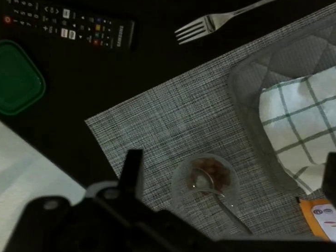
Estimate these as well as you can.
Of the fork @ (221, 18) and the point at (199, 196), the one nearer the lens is the fork @ (221, 18).
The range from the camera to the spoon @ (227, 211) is fifty-one centimetres.
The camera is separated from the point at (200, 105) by forty-six centimetres.
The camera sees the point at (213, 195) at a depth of fifty centimetres.
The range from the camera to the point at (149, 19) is forty-three centimetres.
